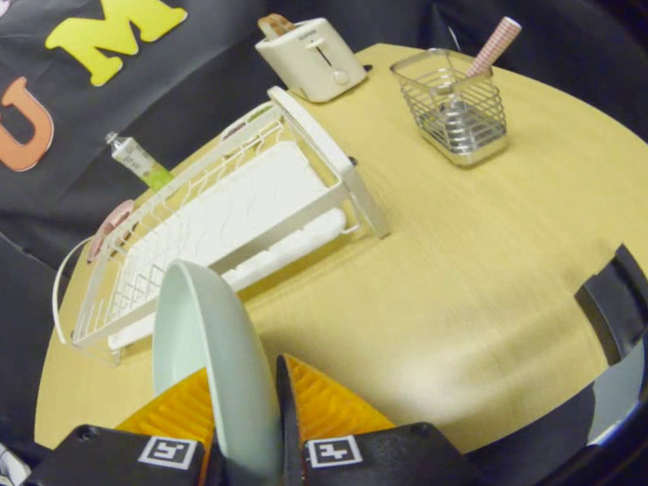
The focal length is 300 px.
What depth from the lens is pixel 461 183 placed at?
0.842 feet

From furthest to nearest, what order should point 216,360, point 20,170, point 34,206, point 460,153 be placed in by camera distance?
1. point 34,206
2. point 20,170
3. point 460,153
4. point 216,360

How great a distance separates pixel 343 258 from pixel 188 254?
0.214 m

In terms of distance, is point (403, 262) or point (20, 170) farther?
point (20, 170)

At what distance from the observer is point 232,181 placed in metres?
0.447

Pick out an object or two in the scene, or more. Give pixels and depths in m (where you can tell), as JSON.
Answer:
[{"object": "wire basket", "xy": [455, 111]}, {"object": "spoon", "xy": [493, 46]}, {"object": "wooden table", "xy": [475, 287], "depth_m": 0.192}, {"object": "green-capped tube", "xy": [140, 162], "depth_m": 0.515}, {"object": "white dish rack", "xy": [222, 222], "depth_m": 0.379}, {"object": "pale green plate", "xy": [211, 362], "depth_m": 0.089}]

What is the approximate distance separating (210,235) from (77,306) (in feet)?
1.502

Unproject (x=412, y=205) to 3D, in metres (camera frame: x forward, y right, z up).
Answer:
(0.266, 0.083, 0.039)

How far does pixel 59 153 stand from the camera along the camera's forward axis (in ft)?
2.018

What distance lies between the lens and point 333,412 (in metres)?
0.092

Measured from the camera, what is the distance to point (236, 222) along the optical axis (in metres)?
0.360

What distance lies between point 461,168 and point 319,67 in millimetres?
324

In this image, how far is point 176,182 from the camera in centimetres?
40.9

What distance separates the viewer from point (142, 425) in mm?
67

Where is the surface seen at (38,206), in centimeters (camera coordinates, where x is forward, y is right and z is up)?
(68.1, -97.9, 15.0)

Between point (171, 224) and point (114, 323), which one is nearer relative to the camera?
point (114, 323)

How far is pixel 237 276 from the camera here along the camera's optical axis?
26.7cm

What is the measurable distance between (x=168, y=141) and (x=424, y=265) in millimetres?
814
